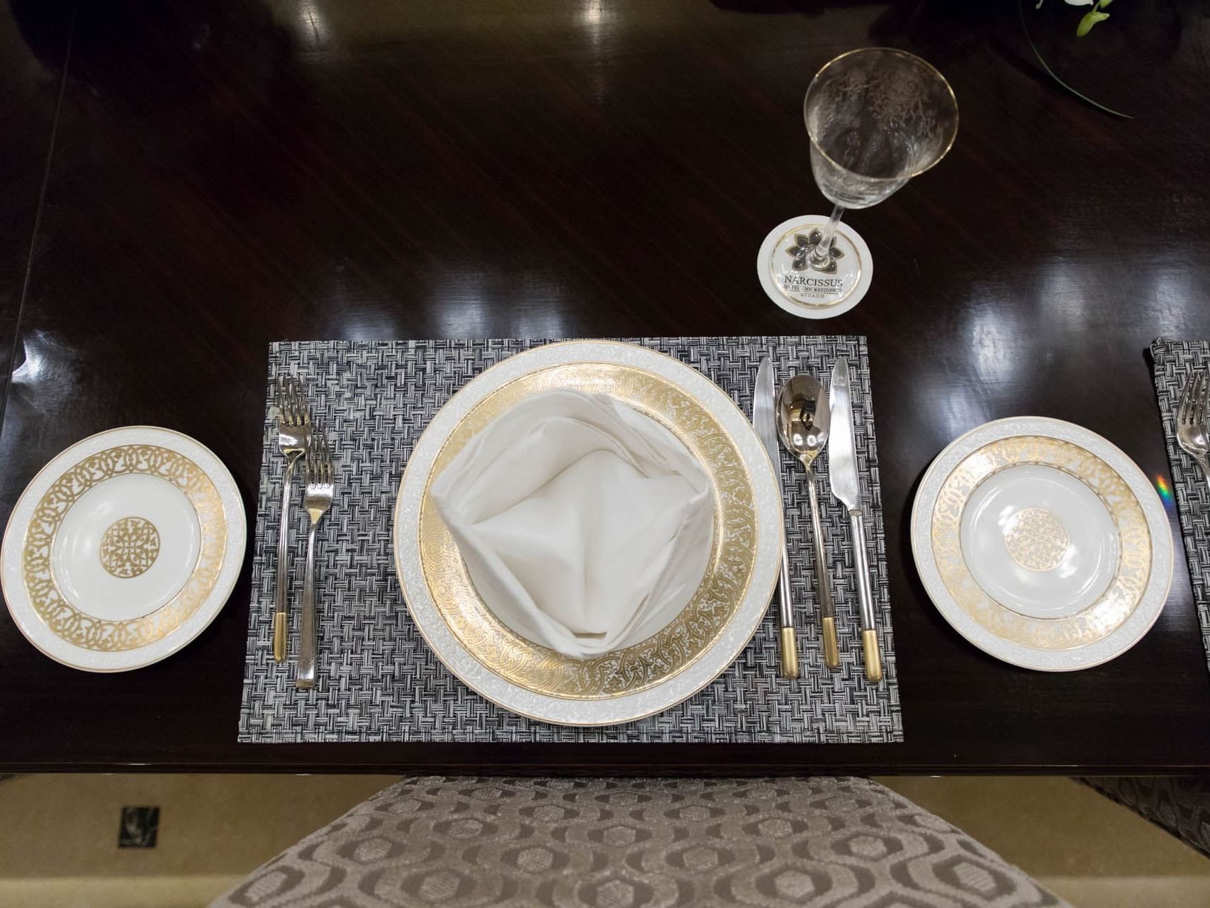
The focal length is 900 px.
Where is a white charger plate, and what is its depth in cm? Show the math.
Pixel: (641, 661)
Edges: (453, 672), (739, 411)
Size in pixels = sqrt((739 - 453)^2 + (672 - 411)^2) = 387 px
Real size ≈ 26.8 cm
Distance from the camera = focal length * real size / size in pixels = 900 * 26.8 / 387 = 62.3 cm
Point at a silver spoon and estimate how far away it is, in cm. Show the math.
Pixel: (806, 448)
Edges: (799, 375), (833, 666)
Size in pixels = sqrt((833 - 799)^2 + (666 - 375)^2) = 293 px
Real size ≈ 21.6 cm
Distance from the camera = focal length * real size / size in pixels = 900 * 21.6 / 293 = 66.3 cm
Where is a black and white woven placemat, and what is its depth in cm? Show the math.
Pixel: (385, 632)
Edges: (254, 545), (888, 598)
Size in pixels = sqrt((888 - 254)^2 + (598 - 545)^2) = 636 px
Real size ≈ 45.6 cm
Distance from the camera = focal length * real size / size in pixels = 900 * 45.6 / 636 = 64.5 cm
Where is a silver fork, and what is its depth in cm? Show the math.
Pixel: (290, 450)
Edges: (278, 661), (295, 378)
Size in pixels = sqrt((295 - 278)^2 + (661 - 378)^2) = 284 px
Real size ≈ 21.1 cm
Distance from the camera = focal length * real size / size in pixels = 900 * 21.1 / 284 = 66.9 cm
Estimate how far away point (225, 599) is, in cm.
63.7
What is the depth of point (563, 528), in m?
0.577
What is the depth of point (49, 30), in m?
0.783
